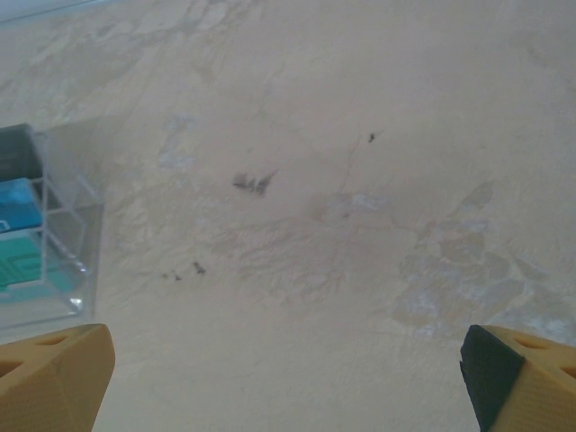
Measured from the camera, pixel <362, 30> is 33 centimetres away.
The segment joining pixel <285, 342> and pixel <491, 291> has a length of 13 centimetres.
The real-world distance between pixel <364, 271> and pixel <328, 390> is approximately 8 centimetres.
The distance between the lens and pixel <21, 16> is 41 centimetres.
